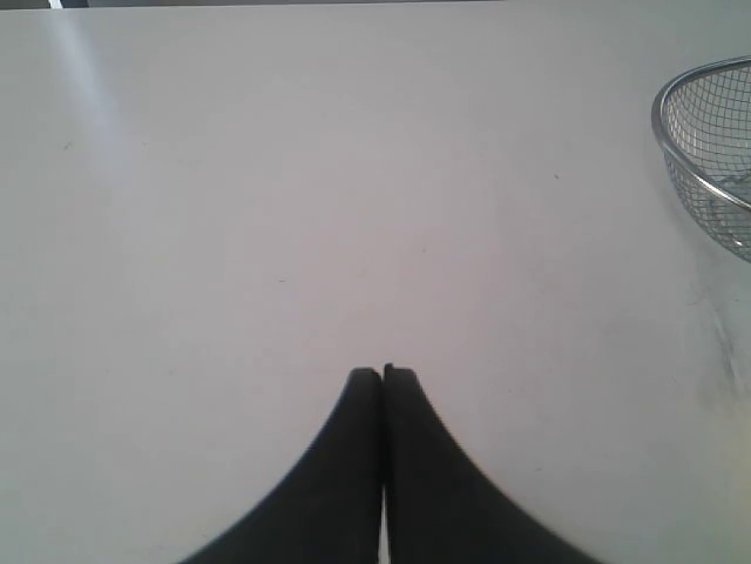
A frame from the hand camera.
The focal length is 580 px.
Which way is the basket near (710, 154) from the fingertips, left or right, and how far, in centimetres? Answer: 23.4 cm to the right
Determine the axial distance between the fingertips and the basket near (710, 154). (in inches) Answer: 12.1 in
